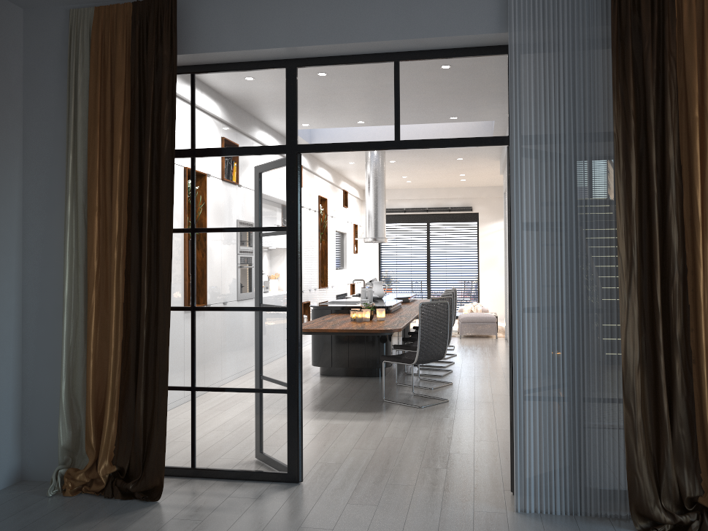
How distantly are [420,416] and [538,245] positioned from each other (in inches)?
109

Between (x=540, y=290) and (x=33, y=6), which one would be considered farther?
(x=33, y=6)

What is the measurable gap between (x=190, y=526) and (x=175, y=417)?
96 centimetres

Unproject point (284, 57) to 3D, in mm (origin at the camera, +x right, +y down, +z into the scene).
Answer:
(-443, -1326, 4096)

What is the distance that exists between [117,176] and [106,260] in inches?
20.9

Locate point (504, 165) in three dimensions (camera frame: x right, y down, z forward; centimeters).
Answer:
(259, -171, 1106)

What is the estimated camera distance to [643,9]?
3.41 m

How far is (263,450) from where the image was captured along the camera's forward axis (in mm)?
4168

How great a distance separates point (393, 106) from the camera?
4.01 m

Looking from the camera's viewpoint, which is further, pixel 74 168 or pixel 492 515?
pixel 74 168

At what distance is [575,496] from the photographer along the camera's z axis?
3.57 m

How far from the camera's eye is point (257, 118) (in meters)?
4.18

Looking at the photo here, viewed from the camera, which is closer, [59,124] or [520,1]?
[520,1]

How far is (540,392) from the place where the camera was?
3.60 metres

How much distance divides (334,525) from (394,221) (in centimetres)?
1361

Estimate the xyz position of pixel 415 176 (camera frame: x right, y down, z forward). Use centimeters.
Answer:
(136, -197, 1422)

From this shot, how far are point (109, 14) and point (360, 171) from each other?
31.1ft

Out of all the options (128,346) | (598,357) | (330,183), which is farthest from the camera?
(330,183)

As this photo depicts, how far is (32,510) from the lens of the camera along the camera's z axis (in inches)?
146

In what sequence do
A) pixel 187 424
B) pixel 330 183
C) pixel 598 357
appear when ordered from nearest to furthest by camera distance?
pixel 598 357, pixel 187 424, pixel 330 183

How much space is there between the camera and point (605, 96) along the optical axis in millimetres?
3530

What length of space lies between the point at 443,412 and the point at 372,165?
5.56m

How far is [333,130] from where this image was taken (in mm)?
4082
